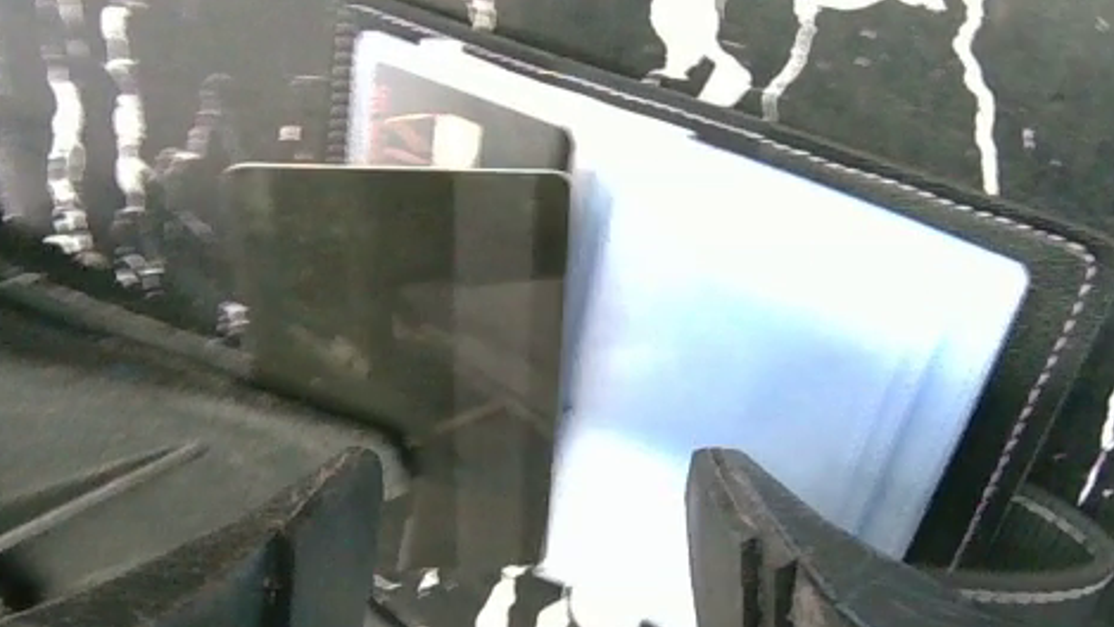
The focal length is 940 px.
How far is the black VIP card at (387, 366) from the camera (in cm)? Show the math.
Physical span ≈ 5.2 cm
Edges: (255, 363), (559, 371)
Span in pixels = sqrt((559 - 255)^2 + (371 - 363)^2) = 304 px
Distance from the camera = focal length * physical span / span in pixels = 940 * 5.2 / 304 = 16.1 cm
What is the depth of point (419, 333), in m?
0.160
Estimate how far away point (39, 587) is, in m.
0.165
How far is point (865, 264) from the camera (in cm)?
14.4
